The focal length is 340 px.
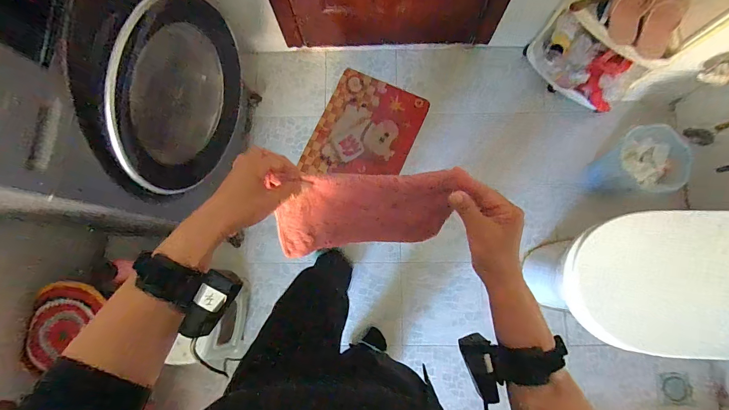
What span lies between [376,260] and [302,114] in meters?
0.68

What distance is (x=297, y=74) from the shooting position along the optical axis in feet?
4.70

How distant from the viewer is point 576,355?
1.24 metres

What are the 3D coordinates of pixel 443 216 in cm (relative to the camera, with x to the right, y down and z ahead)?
(10.5, 1.6, 45.5)

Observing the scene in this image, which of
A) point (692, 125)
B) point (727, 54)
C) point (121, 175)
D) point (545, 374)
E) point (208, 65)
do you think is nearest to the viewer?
point (545, 374)

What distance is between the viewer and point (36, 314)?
3.309 ft

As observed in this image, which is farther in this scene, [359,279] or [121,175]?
[359,279]

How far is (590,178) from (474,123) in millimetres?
484

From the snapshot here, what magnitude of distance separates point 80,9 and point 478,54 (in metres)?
1.25

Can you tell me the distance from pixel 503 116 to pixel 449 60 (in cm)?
33.6

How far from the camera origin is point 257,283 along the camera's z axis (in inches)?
50.57

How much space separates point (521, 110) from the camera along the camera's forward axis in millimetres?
1439

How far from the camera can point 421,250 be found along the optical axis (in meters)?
1.27

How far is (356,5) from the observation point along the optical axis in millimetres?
1262

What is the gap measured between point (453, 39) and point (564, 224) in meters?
0.84

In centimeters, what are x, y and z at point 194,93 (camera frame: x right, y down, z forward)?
(-42.0, -27.6, 83.9)

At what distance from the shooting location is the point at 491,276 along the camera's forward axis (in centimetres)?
39.4

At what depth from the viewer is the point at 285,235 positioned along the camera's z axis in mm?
471

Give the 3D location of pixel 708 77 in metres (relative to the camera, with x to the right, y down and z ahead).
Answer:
(1.155, -0.427, 1.141)

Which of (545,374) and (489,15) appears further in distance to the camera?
(489,15)

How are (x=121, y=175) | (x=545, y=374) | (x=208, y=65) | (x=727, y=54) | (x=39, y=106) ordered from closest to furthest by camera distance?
(x=545, y=374) < (x=39, y=106) < (x=121, y=175) < (x=208, y=65) < (x=727, y=54)

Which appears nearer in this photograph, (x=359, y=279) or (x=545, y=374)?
(x=545, y=374)

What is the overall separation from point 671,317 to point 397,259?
773 millimetres
